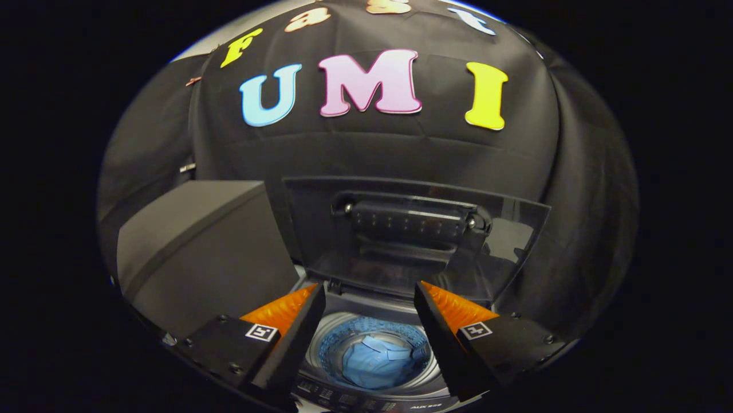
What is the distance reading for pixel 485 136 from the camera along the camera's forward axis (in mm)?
525

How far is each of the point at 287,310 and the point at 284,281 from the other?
0.275 meters

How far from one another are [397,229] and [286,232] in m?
0.840

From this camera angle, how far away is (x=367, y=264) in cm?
28.2

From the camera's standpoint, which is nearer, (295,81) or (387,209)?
(387,209)

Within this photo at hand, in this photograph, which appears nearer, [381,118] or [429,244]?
[429,244]

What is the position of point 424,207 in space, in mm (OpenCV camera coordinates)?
(58, -9, 200)

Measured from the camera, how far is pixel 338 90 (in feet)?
1.683

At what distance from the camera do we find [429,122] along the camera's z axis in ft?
1.759

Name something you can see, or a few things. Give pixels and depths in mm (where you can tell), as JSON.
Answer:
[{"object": "blue clothes", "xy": [372, 361]}, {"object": "raised lid", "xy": [412, 235], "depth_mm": 212}, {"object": "washing machine", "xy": [372, 396]}]

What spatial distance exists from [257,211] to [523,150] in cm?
86.1

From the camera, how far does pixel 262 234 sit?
27.0 centimetres

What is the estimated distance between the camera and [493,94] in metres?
0.422

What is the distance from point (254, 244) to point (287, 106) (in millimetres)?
626

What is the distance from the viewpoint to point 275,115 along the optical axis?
1.880 ft

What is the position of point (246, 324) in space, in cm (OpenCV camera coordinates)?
(-6.4, 6.5, 6.3)

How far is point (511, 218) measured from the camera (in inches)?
7.00

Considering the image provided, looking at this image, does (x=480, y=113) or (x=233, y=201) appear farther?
(x=480, y=113)
